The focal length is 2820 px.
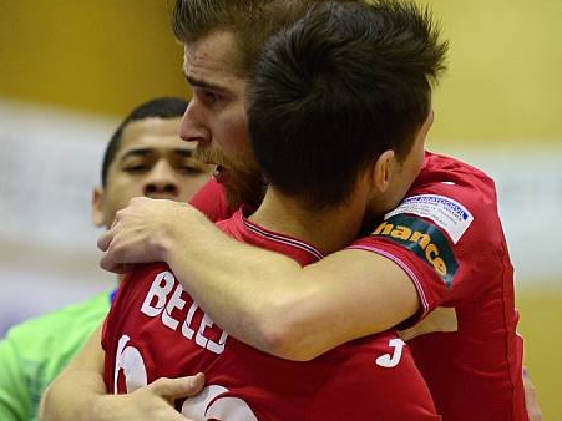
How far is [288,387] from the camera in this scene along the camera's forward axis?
3.27 m

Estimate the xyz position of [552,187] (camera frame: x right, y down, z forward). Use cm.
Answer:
(159, -13, 1652)

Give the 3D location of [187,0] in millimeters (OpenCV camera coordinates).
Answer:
(-134, -302, 4055)

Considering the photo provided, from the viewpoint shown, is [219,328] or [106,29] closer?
[219,328]

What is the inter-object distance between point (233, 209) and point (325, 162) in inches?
32.5

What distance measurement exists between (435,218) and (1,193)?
45.7ft

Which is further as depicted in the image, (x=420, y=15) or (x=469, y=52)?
(x=469, y=52)

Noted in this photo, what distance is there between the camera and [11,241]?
17297mm

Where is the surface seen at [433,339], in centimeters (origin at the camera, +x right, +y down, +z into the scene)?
(19, 16, 358)

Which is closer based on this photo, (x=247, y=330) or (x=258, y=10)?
(x=247, y=330)

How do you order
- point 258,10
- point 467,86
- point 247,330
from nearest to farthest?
point 247,330 → point 258,10 → point 467,86

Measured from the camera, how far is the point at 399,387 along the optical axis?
10.5 feet

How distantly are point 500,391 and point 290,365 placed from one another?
0.47 m

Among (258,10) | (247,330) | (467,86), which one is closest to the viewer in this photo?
(247,330)

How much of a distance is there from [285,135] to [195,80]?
0.62 meters

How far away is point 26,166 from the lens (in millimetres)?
17336

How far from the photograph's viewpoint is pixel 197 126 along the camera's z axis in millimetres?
3902

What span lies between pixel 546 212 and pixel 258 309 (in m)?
13.3

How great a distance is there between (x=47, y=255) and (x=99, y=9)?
80.7 inches

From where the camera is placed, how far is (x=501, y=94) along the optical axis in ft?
55.5

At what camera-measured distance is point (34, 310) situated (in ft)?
56.6

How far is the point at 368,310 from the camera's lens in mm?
3220

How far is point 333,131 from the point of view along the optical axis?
3280 millimetres
